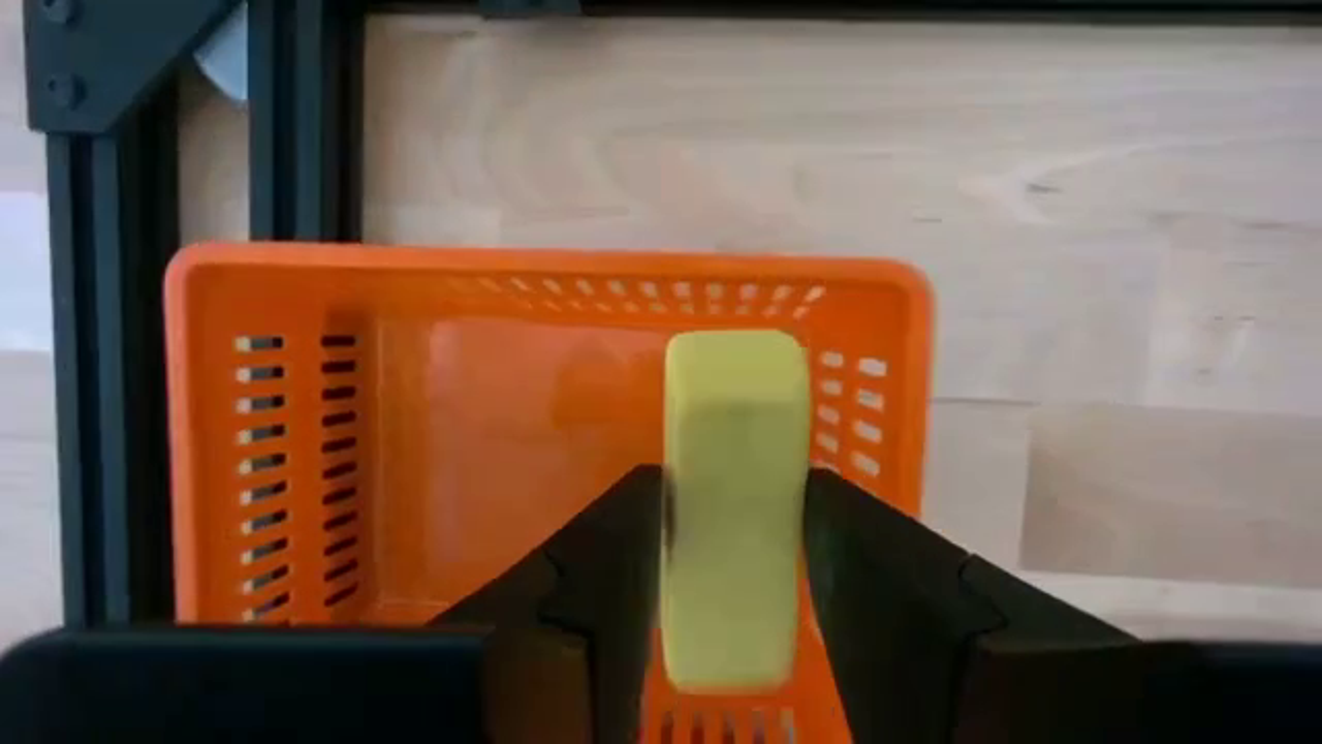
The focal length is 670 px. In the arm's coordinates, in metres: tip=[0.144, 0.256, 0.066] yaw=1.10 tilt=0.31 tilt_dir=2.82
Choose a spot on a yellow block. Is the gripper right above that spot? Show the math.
Yellow block: pixel (732, 507)
Where the gripper would land: (729, 495)
Offset right in the picture ≈ 0.000 m
Offset up in the picture ≈ 0.000 m
Picture right, in the arm's axes = (cos(yaw), sin(yaw)) = (cos(1.10), sin(1.10)) = (0.454, 0.891)
Picture up, in the arm's axes = (-sin(yaw), cos(yaw)) = (-0.891, 0.454)
Move = offset right × picture right + offset up × picture up = 0.000 × (0.454, 0.891) + 0.000 × (-0.891, 0.454) = (0.000, 0.000) m
Target = tip + move = (0.144, 0.256) + (0.000, 0.000) = (0.144, 0.256) m
Length of the move = √(0.000² + 0.000²) = 0.000 m
Lined up (within 0.02 m)? 0.000 < 0.02, so yes
